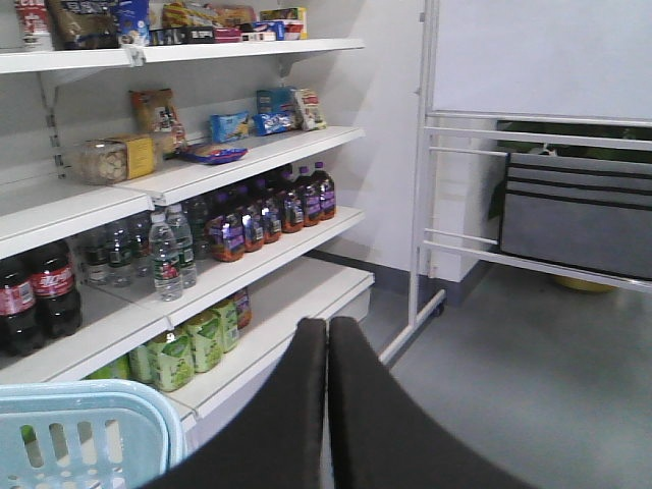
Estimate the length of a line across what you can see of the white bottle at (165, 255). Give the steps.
Real size ≈ 6.2 cm
Endpoints: (151, 257), (178, 254)
Size in the image = √((178 − 151)² + (257 − 254)²) = 27 px
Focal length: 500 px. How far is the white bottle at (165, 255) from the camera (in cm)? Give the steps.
Distance = focal length × real size / size in the image = 500 × 6.2 / 27 = 114.8 cm
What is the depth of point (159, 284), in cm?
123.1
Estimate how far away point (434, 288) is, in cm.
199.6
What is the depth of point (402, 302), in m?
2.044
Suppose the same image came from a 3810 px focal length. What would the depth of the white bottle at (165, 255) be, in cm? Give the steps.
Distance = focal length × real size / size in the image = 3810 × 6.2 / 27 = 874.9 cm
